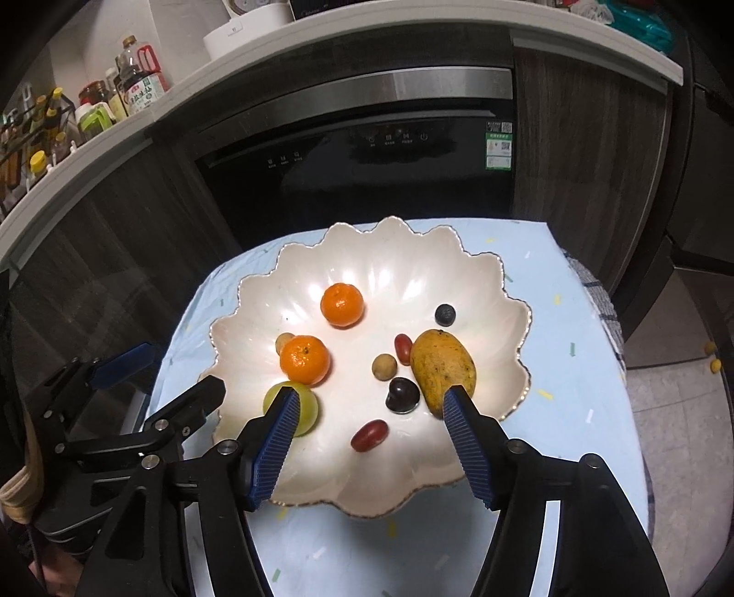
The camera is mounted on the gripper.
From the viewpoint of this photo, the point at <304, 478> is 18.1 centimetres away.
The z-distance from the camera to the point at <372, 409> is 23.5 centimetres.
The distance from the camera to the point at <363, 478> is 18.4 centimetres.
